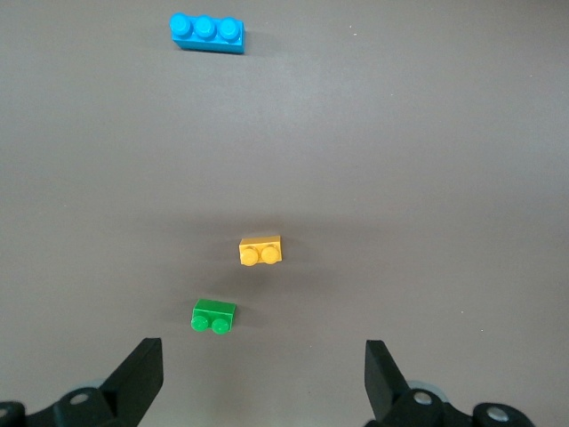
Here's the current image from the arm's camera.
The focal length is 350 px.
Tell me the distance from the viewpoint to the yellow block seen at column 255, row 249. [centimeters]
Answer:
Approximately 50.8 centimeters
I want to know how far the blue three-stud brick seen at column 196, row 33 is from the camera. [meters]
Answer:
Approximately 0.455 meters
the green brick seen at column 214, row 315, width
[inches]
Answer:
Approximately 2.4 inches
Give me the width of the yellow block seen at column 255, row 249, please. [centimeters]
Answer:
Approximately 3.8 centimeters
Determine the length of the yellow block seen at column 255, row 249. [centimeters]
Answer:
Approximately 5.9 centimeters
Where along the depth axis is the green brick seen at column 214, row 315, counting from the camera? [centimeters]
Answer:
Approximately 53.2 centimeters
